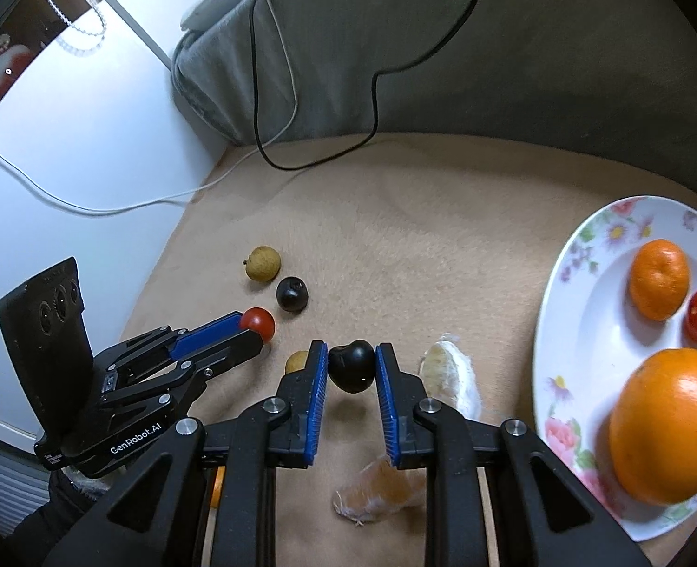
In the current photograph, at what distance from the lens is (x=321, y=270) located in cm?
21.1

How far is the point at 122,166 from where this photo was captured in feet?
0.912

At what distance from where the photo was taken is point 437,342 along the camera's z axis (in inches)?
5.63

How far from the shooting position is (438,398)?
0.399 feet

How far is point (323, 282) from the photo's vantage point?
205mm

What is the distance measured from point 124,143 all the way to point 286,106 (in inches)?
9.27

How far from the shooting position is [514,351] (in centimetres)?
12.9

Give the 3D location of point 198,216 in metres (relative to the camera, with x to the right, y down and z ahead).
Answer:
(-0.210, -0.093, 0.353)

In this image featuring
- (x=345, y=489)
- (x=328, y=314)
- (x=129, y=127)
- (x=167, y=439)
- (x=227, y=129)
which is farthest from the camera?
(x=227, y=129)

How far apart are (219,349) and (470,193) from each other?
0.193 metres

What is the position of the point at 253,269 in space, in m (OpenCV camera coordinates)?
(-0.076, -0.011, 0.220)

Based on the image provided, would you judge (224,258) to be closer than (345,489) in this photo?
No

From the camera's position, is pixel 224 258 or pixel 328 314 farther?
pixel 224 258

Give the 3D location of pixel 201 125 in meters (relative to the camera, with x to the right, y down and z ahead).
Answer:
(-0.228, -0.244, 0.353)

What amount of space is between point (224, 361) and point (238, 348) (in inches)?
0.51

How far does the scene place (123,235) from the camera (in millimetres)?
309

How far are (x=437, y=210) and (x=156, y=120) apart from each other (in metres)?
0.397

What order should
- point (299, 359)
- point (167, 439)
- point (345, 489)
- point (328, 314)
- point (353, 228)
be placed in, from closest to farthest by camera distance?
1. point (167, 439)
2. point (345, 489)
3. point (299, 359)
4. point (328, 314)
5. point (353, 228)

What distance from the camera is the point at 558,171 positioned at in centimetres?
15.6

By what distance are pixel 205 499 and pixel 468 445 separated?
2.83 inches

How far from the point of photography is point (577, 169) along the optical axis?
0.488 ft

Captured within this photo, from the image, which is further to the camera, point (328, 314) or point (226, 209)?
point (226, 209)

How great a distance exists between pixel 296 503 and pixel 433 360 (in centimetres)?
12.0
